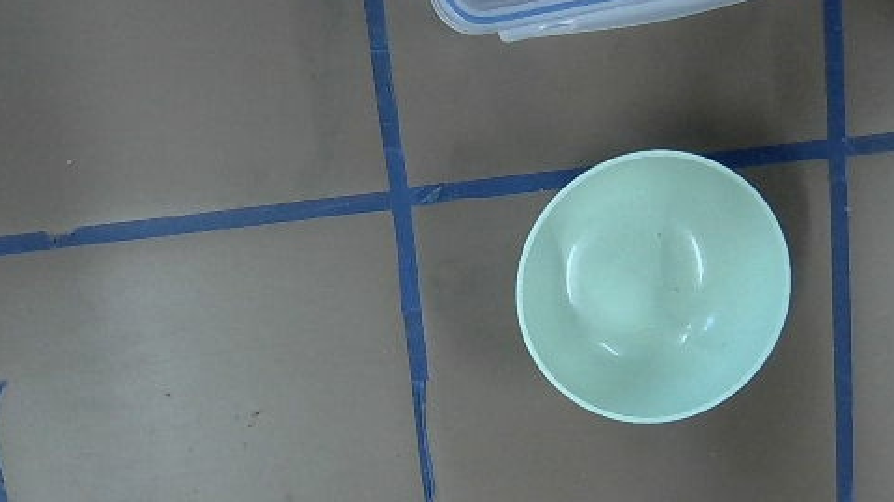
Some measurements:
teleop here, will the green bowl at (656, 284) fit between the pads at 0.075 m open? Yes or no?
No.
